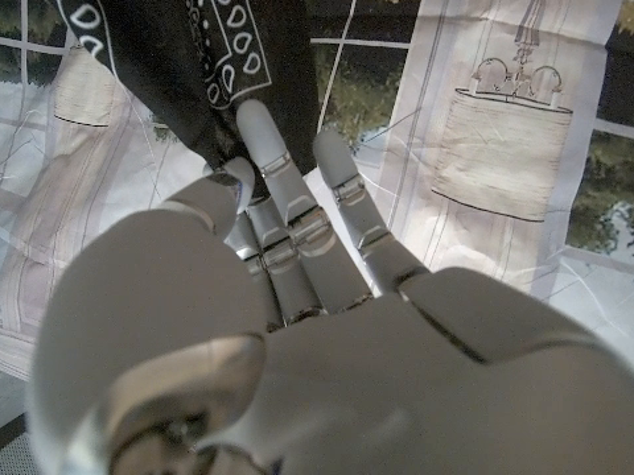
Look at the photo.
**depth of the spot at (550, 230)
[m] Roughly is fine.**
approximately 0.34 m

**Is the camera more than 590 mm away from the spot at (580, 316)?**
no

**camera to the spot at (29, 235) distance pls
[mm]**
approximately 394 mm

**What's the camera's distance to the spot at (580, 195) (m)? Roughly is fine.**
approximately 0.34 m

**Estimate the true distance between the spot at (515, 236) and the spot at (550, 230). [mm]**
approximately 33 mm

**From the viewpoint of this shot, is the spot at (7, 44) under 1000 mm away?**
yes

